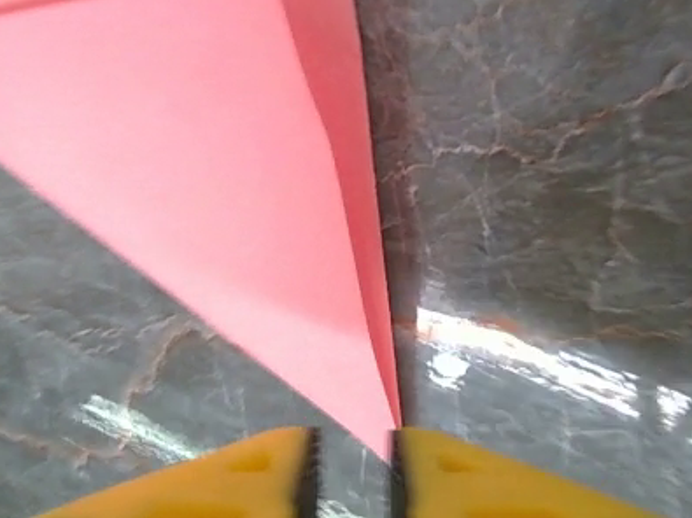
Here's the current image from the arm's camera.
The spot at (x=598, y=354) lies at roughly 11cm from the camera.
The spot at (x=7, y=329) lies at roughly 17cm from the camera.
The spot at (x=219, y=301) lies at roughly 14cm from the camera.
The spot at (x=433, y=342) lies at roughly 13cm from the camera.
